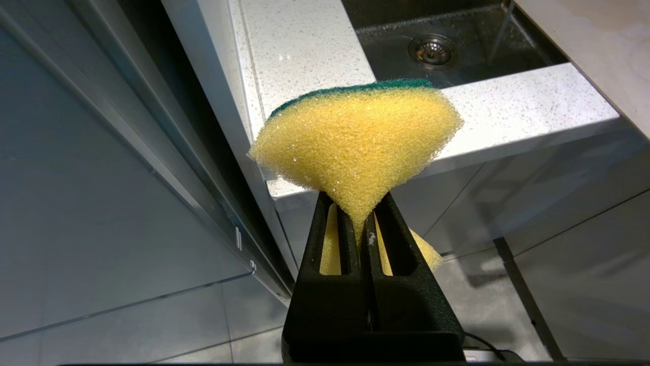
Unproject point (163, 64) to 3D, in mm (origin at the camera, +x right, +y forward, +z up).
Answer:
(-103, 207, 77)

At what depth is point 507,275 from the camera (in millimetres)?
1122

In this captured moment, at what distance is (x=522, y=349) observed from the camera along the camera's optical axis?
1.009 meters

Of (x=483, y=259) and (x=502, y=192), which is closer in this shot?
(x=502, y=192)

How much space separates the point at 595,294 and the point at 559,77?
630mm

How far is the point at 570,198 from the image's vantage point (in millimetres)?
770

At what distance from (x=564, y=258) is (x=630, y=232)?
0.694ft

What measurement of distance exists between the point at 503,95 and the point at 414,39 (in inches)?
16.36

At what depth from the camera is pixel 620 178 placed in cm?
63.8

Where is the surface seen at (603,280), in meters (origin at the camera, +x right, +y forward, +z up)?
(0.627, 0.744, -0.213)

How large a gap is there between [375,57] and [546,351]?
39.55 inches

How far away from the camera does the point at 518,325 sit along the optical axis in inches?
41.03

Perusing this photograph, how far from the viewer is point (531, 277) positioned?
99.1 centimetres

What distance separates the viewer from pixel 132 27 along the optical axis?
0.574 ft

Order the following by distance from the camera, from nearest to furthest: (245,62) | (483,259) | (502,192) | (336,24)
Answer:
(245,62) < (336,24) < (502,192) < (483,259)

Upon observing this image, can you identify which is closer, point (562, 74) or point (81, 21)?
point (81, 21)

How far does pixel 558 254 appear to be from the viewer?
85.9 centimetres
